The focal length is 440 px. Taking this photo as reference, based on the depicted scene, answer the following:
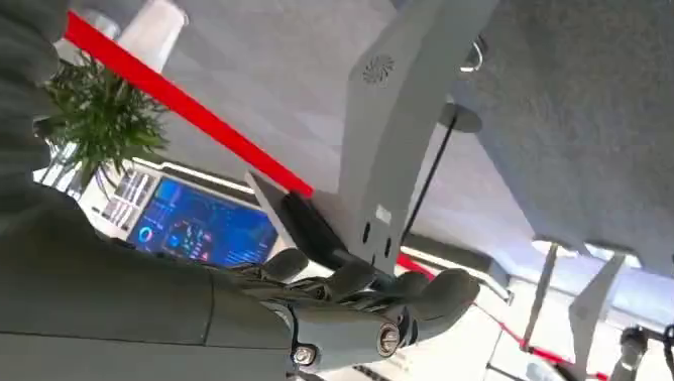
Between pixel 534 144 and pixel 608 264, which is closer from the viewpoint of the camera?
pixel 534 144

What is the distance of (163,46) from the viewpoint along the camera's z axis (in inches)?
97.83

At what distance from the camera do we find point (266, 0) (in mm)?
2043

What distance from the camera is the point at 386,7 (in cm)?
171.7

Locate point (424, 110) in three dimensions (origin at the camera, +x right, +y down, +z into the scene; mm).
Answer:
(230, -212, 1147)

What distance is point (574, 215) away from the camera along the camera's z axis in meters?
2.89

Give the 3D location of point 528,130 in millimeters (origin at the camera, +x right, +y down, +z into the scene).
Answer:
(946, -298, 2140)

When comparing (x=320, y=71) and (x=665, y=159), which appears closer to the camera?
(x=665, y=159)

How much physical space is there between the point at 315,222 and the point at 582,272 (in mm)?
3982

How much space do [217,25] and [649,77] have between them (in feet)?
7.06

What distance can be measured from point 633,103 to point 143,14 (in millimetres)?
2457

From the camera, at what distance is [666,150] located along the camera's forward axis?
1803 millimetres

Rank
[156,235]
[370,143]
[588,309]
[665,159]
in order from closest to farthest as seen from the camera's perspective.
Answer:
[370,143] → [665,159] → [588,309] → [156,235]

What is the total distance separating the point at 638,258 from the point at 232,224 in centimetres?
463.9

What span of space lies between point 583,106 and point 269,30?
5.122 feet

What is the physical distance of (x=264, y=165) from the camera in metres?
1.18

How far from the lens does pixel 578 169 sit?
7.529ft

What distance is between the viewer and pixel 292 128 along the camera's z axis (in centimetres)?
379.7

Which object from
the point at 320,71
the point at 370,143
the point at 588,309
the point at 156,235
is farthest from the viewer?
the point at 156,235

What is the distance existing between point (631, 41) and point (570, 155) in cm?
92.9

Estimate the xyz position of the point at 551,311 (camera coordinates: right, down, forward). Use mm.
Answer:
(2400, 1362, 4874)

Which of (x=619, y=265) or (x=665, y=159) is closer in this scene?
(x=665, y=159)

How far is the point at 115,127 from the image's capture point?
2.35 metres
